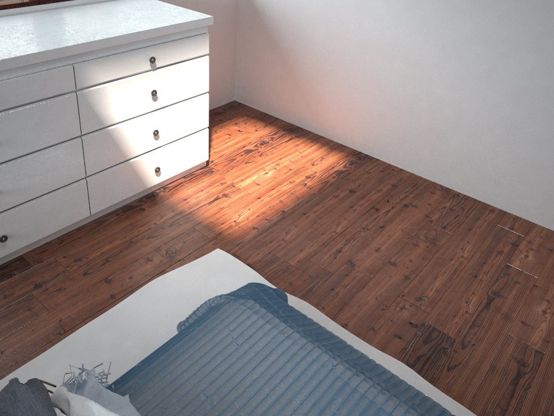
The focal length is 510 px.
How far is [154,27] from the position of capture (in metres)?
2.21

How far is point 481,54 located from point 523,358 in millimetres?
1387

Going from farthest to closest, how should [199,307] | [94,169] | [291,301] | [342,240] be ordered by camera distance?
1. [342,240]
2. [94,169]
3. [291,301]
4. [199,307]

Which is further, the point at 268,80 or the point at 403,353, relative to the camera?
the point at 268,80

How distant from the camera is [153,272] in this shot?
221 cm

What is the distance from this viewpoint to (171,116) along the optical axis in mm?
2517

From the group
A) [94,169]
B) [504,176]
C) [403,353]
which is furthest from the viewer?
[504,176]

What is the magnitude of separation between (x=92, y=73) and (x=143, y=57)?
26 centimetres

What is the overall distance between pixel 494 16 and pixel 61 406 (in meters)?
2.32

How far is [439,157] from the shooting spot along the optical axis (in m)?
2.86

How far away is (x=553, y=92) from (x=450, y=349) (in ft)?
4.20

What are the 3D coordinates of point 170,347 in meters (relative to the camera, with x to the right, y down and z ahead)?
(-0.31, 0.39, 1.55)

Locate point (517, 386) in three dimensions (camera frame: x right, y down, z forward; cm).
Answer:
(82, 60, 188)

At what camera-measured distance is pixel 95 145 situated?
2.24 metres

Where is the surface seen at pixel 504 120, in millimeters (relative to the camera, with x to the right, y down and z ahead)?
(1148, -441, 2533)

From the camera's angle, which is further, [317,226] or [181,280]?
[317,226]

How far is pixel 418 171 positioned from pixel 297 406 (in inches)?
74.7

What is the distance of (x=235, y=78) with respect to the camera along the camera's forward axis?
3646 millimetres

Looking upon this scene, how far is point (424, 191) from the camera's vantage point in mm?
2866

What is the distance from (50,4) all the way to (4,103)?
2.66 ft

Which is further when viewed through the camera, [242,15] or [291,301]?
[242,15]

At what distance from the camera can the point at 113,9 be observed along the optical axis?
2434 millimetres

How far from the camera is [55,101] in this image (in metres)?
1.99
